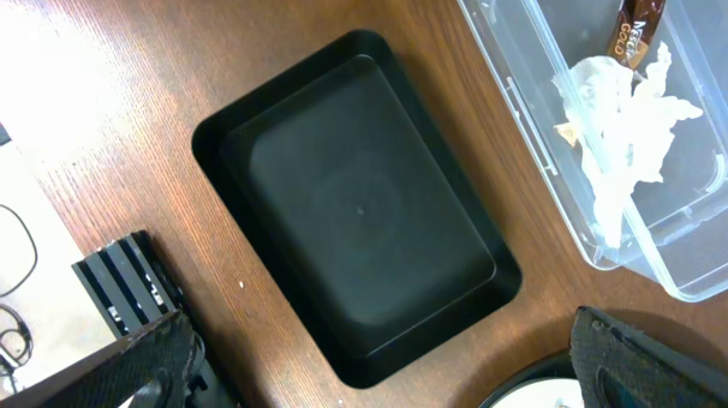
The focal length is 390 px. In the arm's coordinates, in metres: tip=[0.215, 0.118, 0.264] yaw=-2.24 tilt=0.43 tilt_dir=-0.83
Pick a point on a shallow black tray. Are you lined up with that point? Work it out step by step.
Shallow black tray: at (324, 156)
Spot straight below the gripper: (364, 219)
Offset right in the picture ≈ -0.037 m
Offset up in the picture ≈ 0.058 m
Picture right, in the arm's axes = (cos(yaw), sin(yaw)) = (cos(-2.24), sin(-2.24)) = (-0.620, -0.784)
Picture up, in the arm's axes = (-sin(yaw), cos(yaw)) = (0.784, -0.620)
Move = offset right × picture right + offset up × picture up = -0.037 × (-0.620, -0.784) + 0.058 × (0.784, -0.620) = (0.068, -0.007) m
Goal = tip + move = (0.215, 0.118) + (0.068, -0.007) = (0.283, 0.111) m
Length of the move = √(0.068² + (-0.007)²) = 0.068 m
Lined up (within 0.02 m)? 0.068 ≥ 0.02, so no
